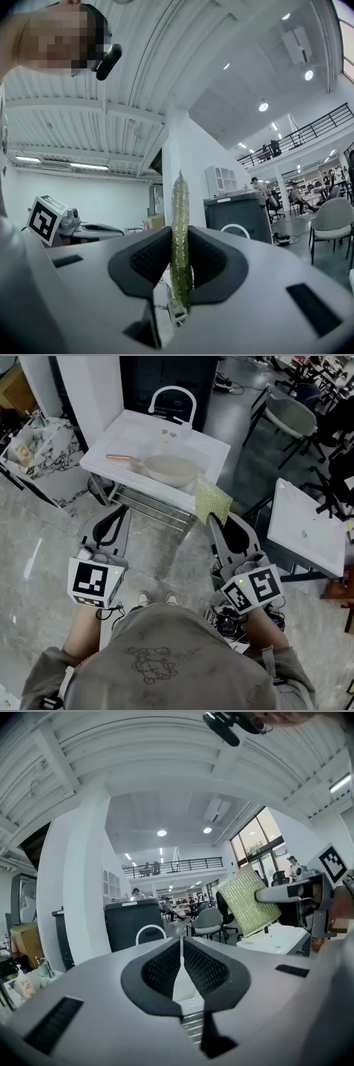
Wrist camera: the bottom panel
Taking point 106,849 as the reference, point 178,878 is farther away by 395 cm.
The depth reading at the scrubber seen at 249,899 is 17 cm.
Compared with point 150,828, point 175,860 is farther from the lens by 147 cm.
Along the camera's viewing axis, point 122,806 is 350 cm out.
